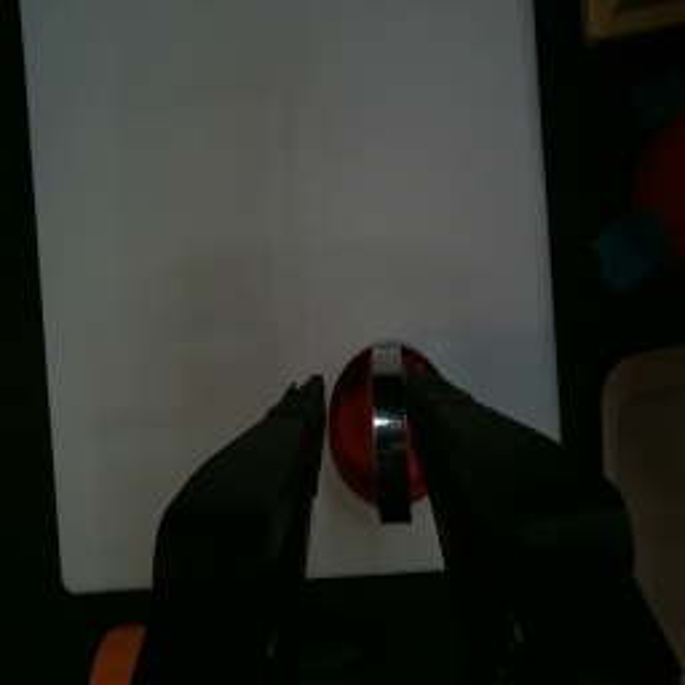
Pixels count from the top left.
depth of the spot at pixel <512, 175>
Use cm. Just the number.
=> 19.4
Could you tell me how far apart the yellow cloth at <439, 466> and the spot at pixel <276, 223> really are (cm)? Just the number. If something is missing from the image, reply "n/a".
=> n/a
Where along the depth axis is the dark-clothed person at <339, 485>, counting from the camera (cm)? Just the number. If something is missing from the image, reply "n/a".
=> n/a
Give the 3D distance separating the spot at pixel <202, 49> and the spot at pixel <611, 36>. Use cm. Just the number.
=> 19.1
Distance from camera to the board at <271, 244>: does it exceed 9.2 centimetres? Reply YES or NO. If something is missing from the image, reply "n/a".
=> YES
